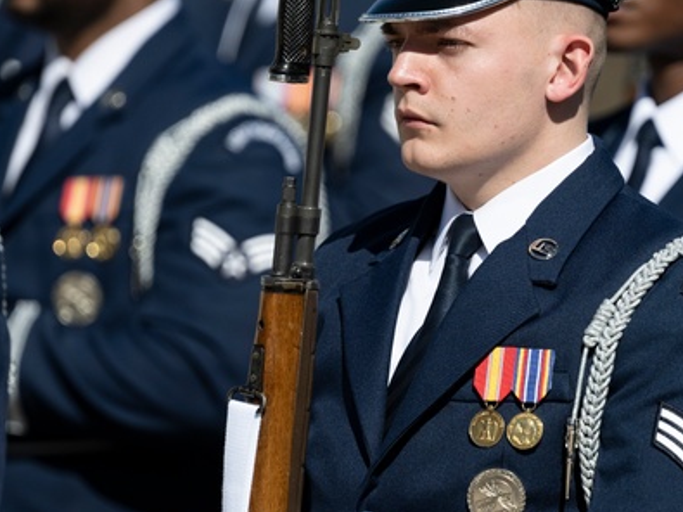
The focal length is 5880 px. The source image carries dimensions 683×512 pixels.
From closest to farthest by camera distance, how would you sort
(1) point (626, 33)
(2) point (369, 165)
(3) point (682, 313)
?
(3) point (682, 313), (1) point (626, 33), (2) point (369, 165)

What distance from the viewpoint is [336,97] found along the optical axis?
1727 cm

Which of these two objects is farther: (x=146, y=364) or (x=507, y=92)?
(x=146, y=364)

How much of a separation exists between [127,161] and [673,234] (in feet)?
15.5

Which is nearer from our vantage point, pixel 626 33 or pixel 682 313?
pixel 682 313

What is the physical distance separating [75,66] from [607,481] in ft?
19.4

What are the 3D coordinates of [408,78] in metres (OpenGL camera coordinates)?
(0.11, 0.30, -9.89)

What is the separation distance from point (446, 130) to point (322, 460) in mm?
597

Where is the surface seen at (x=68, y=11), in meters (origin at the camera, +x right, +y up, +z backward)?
(-0.70, 0.63, -15.16)

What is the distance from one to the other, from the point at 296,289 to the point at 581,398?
552 millimetres

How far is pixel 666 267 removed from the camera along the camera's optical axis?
9623 mm

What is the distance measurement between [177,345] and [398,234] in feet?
11.2

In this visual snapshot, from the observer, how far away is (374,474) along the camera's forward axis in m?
9.69

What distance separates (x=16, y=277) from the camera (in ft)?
47.4

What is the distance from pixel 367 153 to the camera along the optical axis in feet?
55.1

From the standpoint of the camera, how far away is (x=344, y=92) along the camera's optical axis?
17207 millimetres

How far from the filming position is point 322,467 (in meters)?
9.89

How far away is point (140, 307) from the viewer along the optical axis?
14108 mm

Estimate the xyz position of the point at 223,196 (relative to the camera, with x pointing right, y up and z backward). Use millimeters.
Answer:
(-285, 145, -14252)

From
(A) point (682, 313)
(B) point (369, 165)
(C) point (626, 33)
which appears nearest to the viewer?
(A) point (682, 313)

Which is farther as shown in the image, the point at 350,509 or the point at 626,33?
the point at 626,33

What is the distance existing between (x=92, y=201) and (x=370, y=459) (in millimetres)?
4672

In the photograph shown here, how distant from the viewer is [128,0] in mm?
15274
